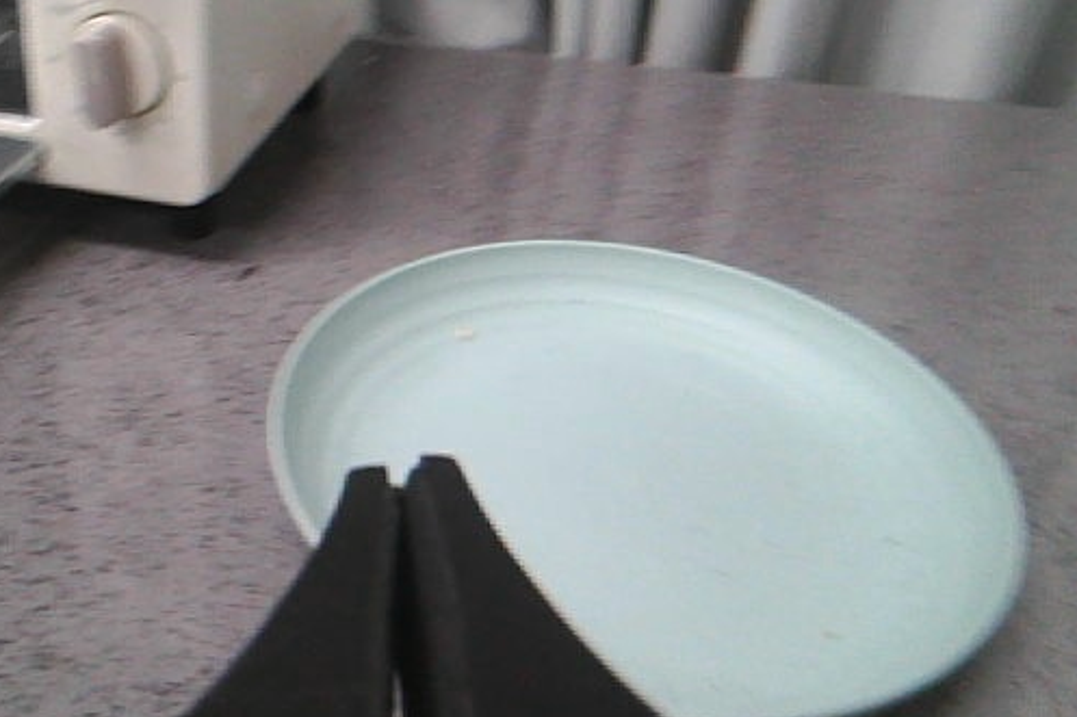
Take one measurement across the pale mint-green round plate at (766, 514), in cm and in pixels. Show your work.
Physical size ≈ 19.7 cm
Opposite edges: (334, 303), (989, 635)
Size in pixels = √((989 − 334)² + (635 − 303)²) = 734 px
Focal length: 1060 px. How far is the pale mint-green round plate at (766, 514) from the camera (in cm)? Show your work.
Distance = focal length × physical size ÷ size in pixels = 1060 × 19.7 ÷ 734 = 28.4 cm
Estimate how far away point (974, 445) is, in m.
0.303
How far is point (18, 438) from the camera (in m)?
0.318
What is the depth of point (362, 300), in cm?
34.9
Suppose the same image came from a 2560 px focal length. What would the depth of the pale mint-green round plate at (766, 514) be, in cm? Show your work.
Distance = focal length × physical size ÷ size in pixels = 2560 × 19.7 ÷ 734 = 68.7 cm
